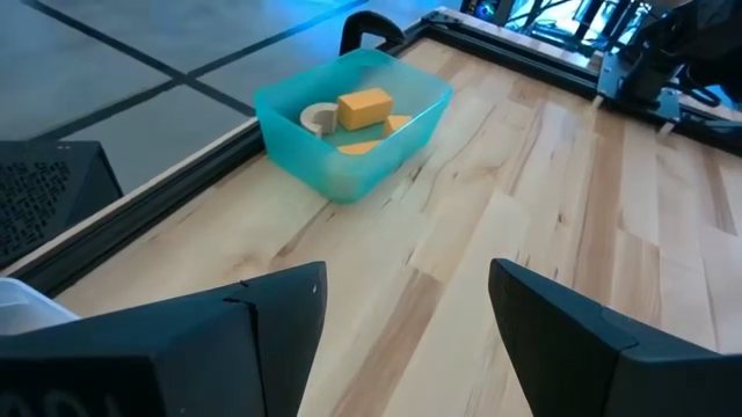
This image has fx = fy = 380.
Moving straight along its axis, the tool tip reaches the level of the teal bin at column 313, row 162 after 9.0 in.
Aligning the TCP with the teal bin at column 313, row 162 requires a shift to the left.
